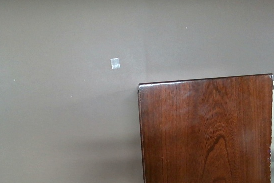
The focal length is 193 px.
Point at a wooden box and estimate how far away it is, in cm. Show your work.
Pixel: (209, 148)
Edge pixels: (142, 155), (270, 155)
Apparent size = 270 − 142 = 128 px
Physical size ≈ 25.9 cm
Depth = focal length × physical size / apparent size = 193 × 25.9 / 128 = 39.1 cm
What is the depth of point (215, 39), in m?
0.554
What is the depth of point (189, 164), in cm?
39.0
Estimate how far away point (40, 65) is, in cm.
57.8
